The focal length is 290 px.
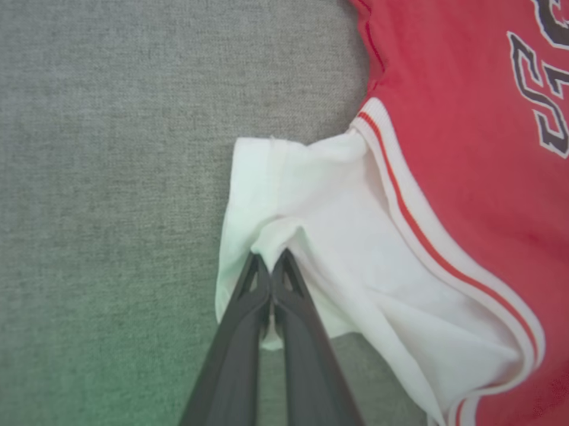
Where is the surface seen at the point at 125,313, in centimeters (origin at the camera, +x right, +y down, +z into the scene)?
(-5.4, 3.5, 9.8)

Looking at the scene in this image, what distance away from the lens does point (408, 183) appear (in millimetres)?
113

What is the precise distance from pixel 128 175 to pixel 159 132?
20mm

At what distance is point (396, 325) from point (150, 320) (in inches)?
3.45

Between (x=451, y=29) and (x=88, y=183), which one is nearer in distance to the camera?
(x=88, y=183)

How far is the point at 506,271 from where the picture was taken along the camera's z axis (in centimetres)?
12.1

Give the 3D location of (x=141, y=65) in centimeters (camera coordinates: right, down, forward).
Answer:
(-5.7, -5.9, 11.1)

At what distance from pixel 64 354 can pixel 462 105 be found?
182 mm

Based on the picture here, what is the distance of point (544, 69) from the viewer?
15.2 centimetres

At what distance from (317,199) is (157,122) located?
68 millimetres

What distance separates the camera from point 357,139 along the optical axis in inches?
4.32

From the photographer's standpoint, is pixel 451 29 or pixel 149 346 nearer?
pixel 149 346

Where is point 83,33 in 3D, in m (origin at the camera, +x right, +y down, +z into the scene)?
(-0.079, -0.071, 0.107)

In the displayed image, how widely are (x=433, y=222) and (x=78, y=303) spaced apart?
0.132m

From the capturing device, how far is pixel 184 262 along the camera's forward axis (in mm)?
103

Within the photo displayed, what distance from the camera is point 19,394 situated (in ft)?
0.294

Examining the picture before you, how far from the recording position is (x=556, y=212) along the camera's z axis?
0.446 feet

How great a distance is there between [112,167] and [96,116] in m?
0.021

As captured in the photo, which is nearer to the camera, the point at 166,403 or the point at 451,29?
the point at 166,403

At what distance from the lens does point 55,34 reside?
0.341 ft

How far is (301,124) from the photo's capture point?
0.119m
